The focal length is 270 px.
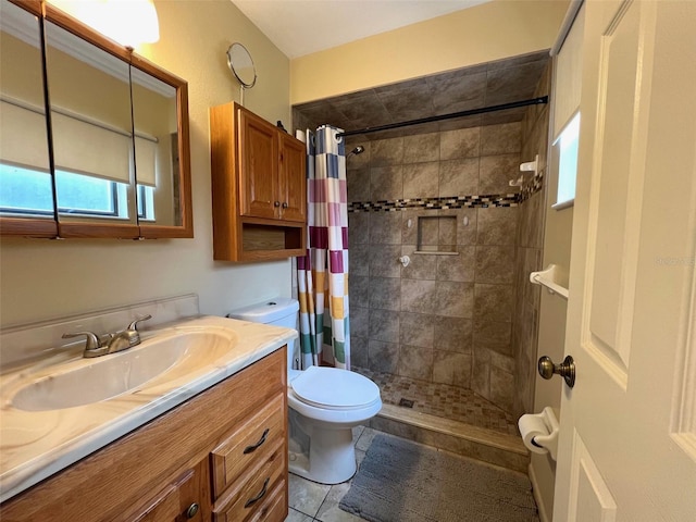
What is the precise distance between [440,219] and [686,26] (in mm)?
2014

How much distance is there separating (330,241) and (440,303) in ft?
3.69

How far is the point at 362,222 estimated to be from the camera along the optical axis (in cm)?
246

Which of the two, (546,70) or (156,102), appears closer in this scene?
(156,102)

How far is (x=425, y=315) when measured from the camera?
2.29 m

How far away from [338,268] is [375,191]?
3.15ft

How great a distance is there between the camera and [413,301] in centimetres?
233

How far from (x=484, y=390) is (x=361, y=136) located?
2.28 metres

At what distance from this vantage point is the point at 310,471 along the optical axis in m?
1.39

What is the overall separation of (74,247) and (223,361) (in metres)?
0.62

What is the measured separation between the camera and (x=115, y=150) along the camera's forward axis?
91cm

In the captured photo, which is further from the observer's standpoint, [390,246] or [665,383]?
[390,246]

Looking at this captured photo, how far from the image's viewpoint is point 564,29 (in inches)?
42.5

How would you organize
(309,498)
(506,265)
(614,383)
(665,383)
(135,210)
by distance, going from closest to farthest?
(665,383) → (614,383) → (135,210) → (309,498) → (506,265)

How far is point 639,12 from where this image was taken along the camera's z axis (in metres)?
0.40

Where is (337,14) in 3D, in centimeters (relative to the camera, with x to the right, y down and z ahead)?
(-6, -131, 143)

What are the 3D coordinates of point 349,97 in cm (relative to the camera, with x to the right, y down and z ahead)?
(1, -104, 171)

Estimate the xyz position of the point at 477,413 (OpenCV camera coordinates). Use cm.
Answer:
(89, 104, 184)

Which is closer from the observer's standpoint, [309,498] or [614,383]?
[614,383]

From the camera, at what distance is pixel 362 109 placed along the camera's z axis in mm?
1876

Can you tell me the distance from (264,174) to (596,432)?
1463mm

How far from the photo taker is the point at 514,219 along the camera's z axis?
1979mm

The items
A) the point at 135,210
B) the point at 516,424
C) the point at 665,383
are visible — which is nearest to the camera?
the point at 665,383
